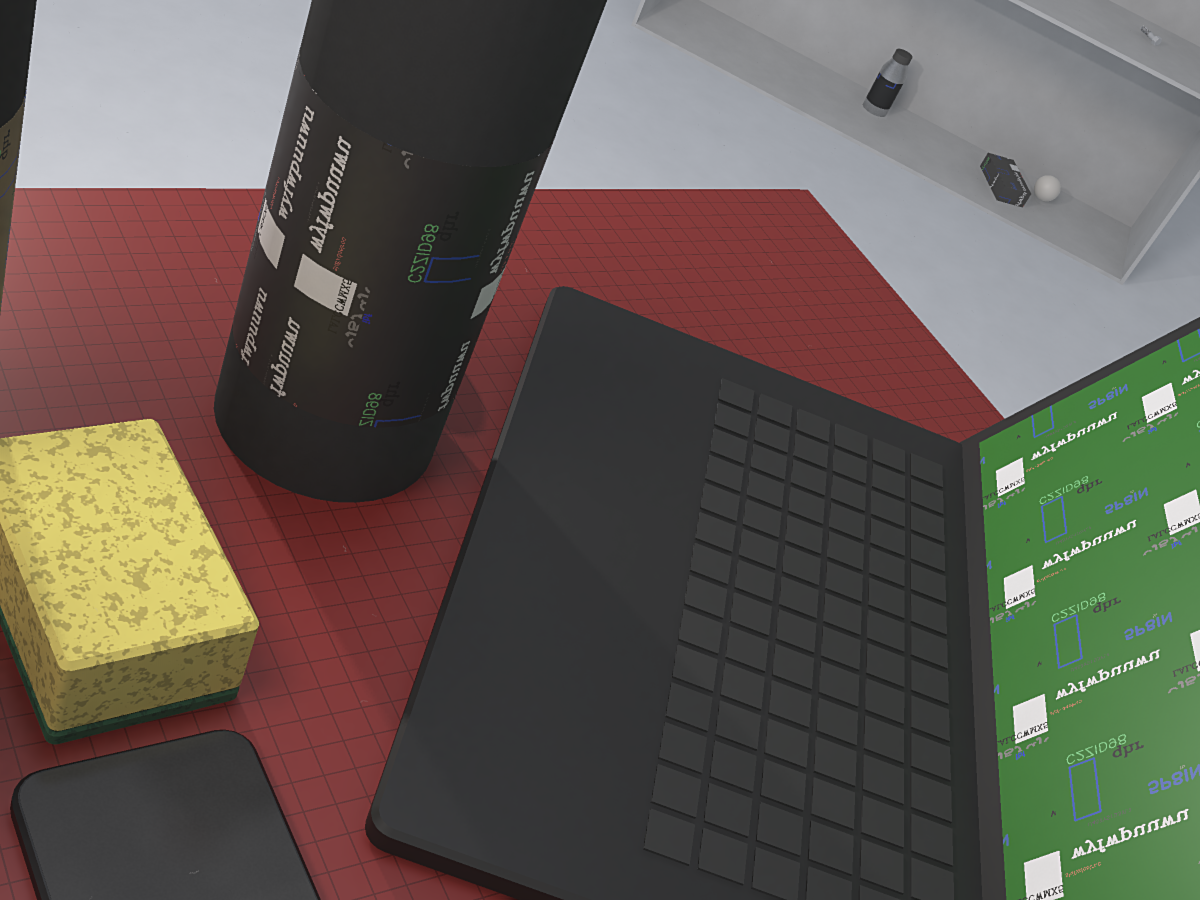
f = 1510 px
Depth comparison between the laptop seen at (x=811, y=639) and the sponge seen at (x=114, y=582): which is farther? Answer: the laptop
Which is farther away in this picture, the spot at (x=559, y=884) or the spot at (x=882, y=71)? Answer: the spot at (x=882, y=71)
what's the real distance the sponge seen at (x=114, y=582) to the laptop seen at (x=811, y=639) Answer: 10.4 inches
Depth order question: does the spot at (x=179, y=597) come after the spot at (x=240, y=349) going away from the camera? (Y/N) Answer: N
